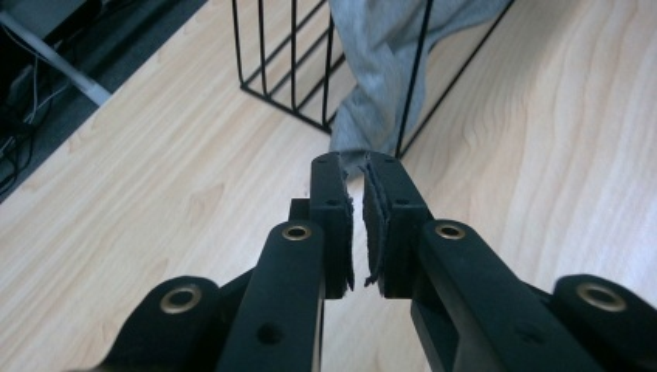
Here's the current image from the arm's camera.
What's the distance from my viewpoint to the grey cloth at [380, 86]? (Unit: m)
Answer:
0.183 meters
Where along the depth axis is the spot at pixel [178, 149], counting from the camera? (Unit: m)
Answer:
0.286 meters
In terms of distance from the camera, does the spot at pixel [566, 230] exceed the spot at pixel [68, 203]? Reply YES or NO.
Answer:
NO
Tell me which of the spot at pixel [75, 33] and the spot at pixel [275, 75] is more distant from the lens.
Answer:
the spot at pixel [75, 33]
